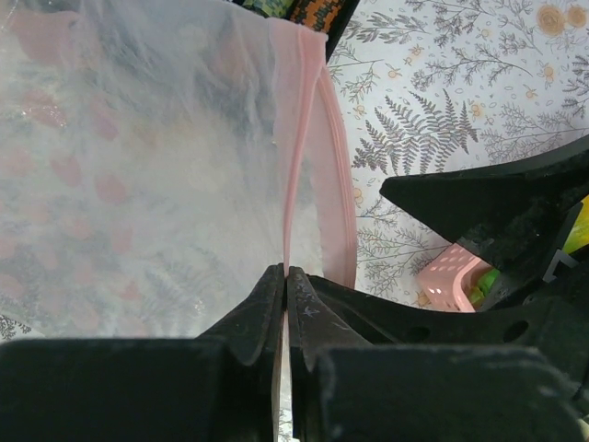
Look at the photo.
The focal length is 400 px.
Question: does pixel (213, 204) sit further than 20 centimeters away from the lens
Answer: yes

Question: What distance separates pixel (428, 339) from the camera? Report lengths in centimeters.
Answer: Estimated at 12.3 centimeters.

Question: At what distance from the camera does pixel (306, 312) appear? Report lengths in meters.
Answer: Roughly 0.098 meters from the viewpoint.

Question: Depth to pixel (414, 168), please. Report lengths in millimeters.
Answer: 430 millimeters or so.

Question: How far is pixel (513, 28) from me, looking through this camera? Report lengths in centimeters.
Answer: That's 47.4 centimeters.

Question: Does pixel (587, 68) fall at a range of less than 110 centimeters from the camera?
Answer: yes

